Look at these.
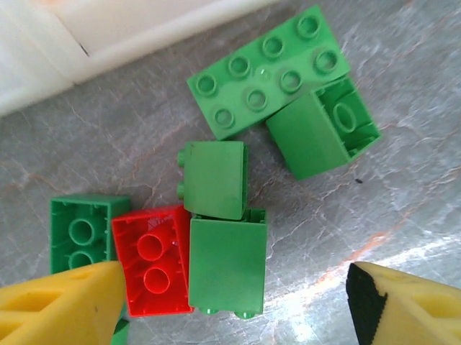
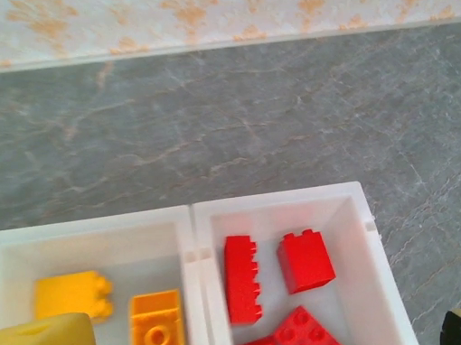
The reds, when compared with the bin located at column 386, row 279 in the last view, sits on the left.
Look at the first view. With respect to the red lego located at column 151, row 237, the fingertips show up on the right side of the frame.
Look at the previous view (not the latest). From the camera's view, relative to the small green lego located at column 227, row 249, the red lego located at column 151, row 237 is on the left.
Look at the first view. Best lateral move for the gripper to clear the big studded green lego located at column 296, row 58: left.
